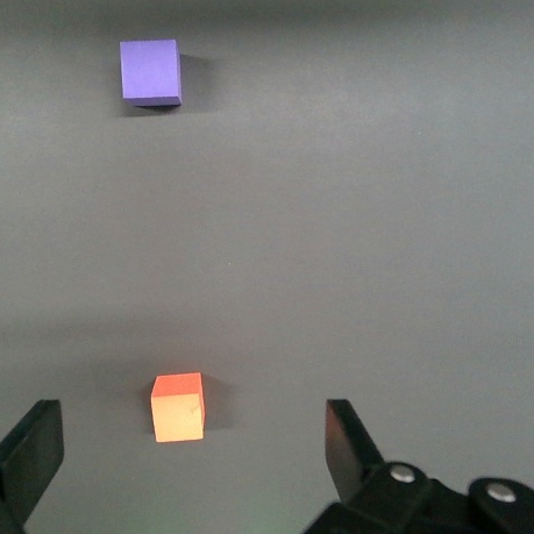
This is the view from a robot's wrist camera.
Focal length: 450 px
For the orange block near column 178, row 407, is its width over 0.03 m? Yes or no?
yes
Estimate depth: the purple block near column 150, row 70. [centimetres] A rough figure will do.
49
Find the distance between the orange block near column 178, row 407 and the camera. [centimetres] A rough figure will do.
56
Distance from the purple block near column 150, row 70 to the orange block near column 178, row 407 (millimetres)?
399
